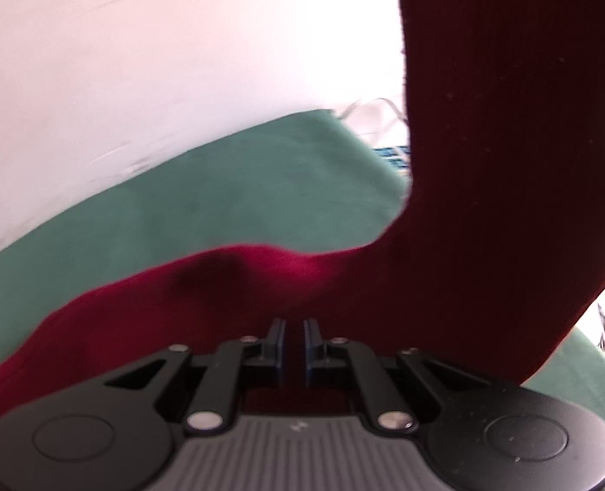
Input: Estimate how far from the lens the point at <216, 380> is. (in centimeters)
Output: Somewhere near 7.4 cm.
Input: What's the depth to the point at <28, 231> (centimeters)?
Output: The depth is 22.9 cm.
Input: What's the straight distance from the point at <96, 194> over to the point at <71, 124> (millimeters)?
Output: About 76 mm apart.
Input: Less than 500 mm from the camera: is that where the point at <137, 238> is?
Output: Yes.
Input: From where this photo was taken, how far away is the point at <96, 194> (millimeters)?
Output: I'd say 260 mm.
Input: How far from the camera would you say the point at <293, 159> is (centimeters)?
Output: 29.2 cm.
